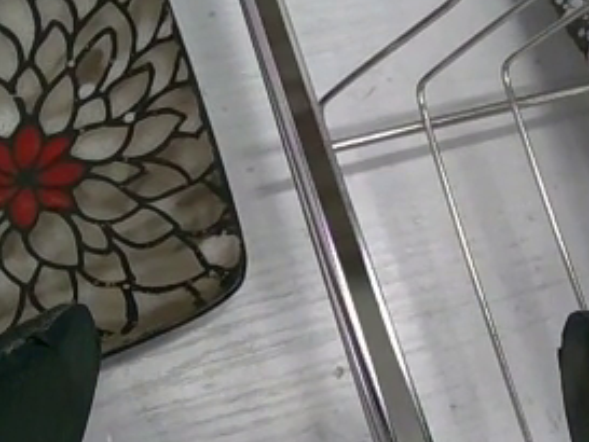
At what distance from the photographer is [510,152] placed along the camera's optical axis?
0.278 m

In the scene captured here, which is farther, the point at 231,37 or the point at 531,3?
the point at 531,3

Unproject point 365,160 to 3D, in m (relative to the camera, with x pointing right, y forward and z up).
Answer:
(0.023, 0.268, 0.019)

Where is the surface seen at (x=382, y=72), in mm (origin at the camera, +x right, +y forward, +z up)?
(29, 276, 49)

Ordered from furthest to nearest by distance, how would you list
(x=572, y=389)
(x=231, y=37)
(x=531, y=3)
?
(x=531, y=3) → (x=231, y=37) → (x=572, y=389)

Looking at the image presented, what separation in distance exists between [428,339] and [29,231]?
4.71 inches

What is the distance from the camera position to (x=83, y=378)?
0.484 feet

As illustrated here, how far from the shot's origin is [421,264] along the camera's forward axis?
0.864ft

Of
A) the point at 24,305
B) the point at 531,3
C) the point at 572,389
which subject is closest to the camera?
the point at 572,389

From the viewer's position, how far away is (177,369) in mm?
242

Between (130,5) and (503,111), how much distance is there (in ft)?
0.408

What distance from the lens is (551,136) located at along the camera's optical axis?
0.924ft

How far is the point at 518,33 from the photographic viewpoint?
289mm

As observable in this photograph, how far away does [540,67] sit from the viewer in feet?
0.940

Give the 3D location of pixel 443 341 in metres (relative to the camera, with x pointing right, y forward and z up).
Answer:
(0.046, 0.258, -0.037)

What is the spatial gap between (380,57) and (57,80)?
0.101 m

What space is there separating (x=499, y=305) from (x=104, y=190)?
125 mm

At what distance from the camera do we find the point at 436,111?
277mm

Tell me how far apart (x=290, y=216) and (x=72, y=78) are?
7.4 cm

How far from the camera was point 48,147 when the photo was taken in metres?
0.241

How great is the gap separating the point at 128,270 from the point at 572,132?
0.155 meters

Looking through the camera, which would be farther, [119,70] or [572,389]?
[119,70]

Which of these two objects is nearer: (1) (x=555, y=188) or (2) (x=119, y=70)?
(2) (x=119, y=70)
